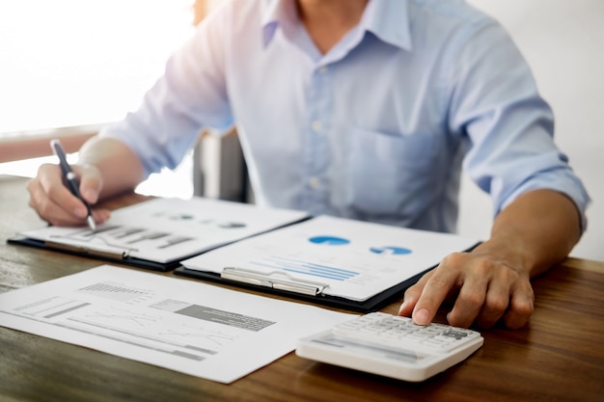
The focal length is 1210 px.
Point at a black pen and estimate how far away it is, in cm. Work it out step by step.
Pixel: (71, 179)
Edge pixels: (52, 140), (96, 229)
Apparent span = √((96 − 52)² + (229 − 140)²) = 99 px
Actual span ≈ 12.9 cm
Depth = focal length × actual span ÷ apparent span = 1210 × 12.9 ÷ 99 = 157.7 cm
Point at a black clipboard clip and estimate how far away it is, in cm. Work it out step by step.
Pixel: (273, 281)
Edge pixels: (222, 272), (324, 289)
Apparent span = √((324 − 222)² + (289 − 272)²) = 103 px
Actual span ≈ 10.8 cm
Depth = focal length × actual span ÷ apparent span = 1210 × 10.8 ÷ 103 = 126.9 cm
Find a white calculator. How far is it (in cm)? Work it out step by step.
Pixel: (392, 345)
Edge pixels: (297, 345), (479, 347)
Apparent span = √((479 − 297)² + (347 − 345)²) = 182 px
Actual span ≈ 15.9 cm
Depth = focal length × actual span ÷ apparent span = 1210 × 15.9 ÷ 182 = 105.7 cm
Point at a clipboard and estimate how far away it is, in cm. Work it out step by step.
Pixel: (328, 261)
Edge pixels: (175, 270), (476, 244)
Apparent span = √((476 − 175)² + (270 − 244)²) = 302 px
Actual span ≈ 33.4 cm
Depth = focal length × actual span ÷ apparent span = 1210 × 33.4 ÷ 302 = 133.8 cm
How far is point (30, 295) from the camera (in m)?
1.226
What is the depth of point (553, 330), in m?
1.173
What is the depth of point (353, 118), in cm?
185.0
